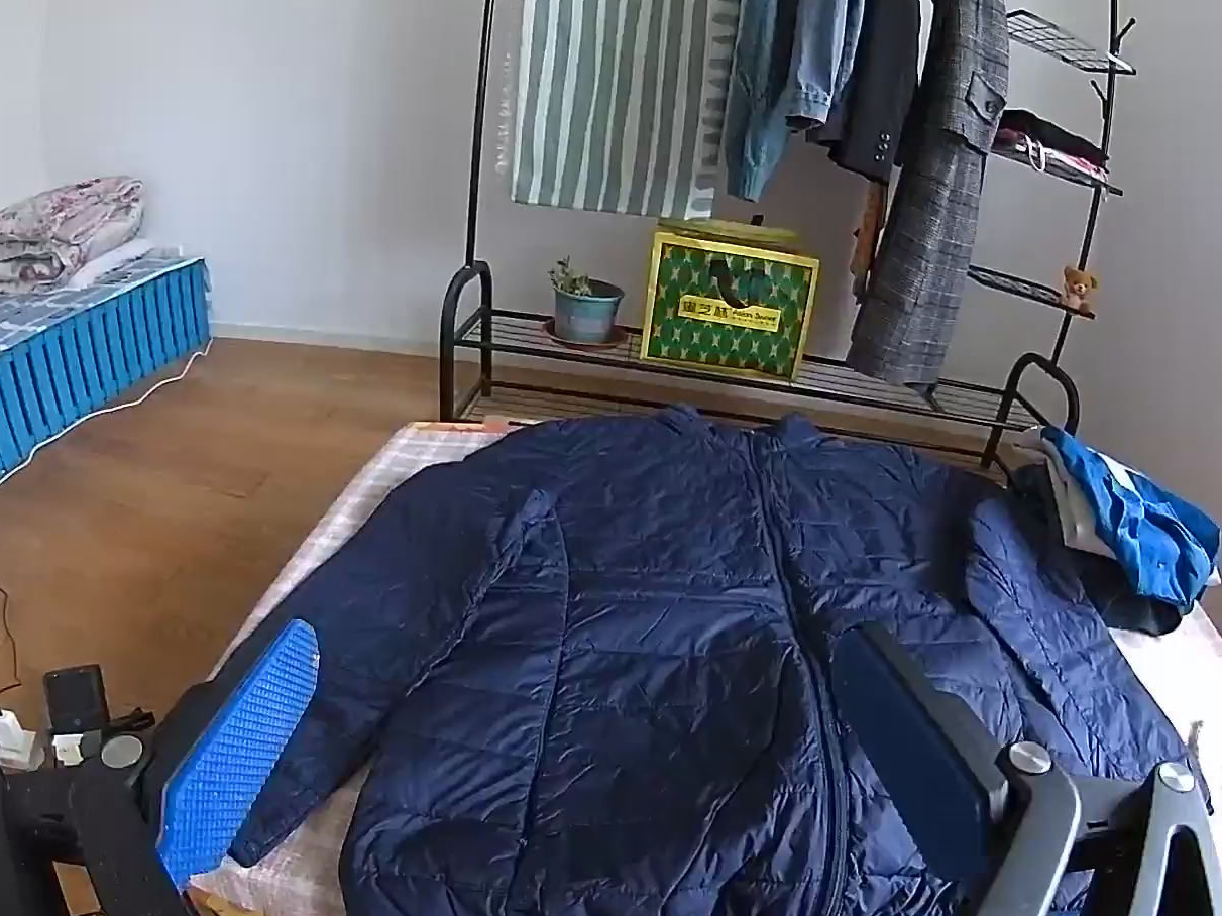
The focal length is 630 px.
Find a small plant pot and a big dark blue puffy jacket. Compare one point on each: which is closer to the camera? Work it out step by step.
Small plant pot: pixel (586, 319), depth ≈ 129.4 cm
Big dark blue puffy jacket: pixel (575, 638), depth ≈ 47.8 cm
Compare the depths: 47.8 < 129.4
Closer to the camera: big dark blue puffy jacket
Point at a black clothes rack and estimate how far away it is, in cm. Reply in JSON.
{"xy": [1012, 406], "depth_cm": 141.3}
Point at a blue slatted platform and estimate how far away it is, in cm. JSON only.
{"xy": [121, 342], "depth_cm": 149.9}
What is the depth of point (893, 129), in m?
0.843
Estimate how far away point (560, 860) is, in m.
0.301
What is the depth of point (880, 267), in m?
1.032
